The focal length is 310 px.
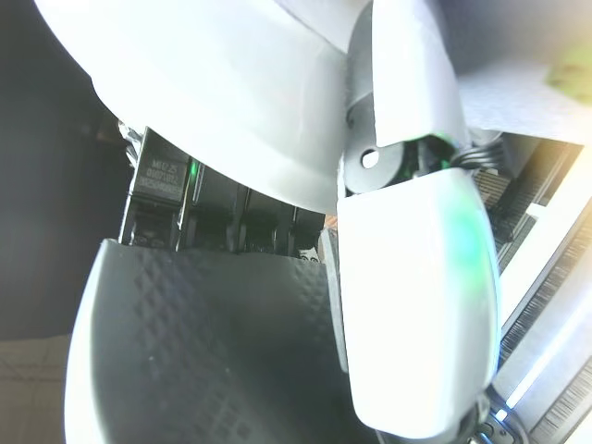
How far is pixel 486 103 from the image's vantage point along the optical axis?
30.4 centimetres

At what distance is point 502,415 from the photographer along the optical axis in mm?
456

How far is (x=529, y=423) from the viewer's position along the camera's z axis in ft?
1.425

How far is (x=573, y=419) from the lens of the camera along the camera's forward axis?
1.312 ft

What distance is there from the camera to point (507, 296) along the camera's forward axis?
20.55 inches

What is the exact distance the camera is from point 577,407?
0.400m

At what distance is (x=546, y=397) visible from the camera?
43.0 centimetres
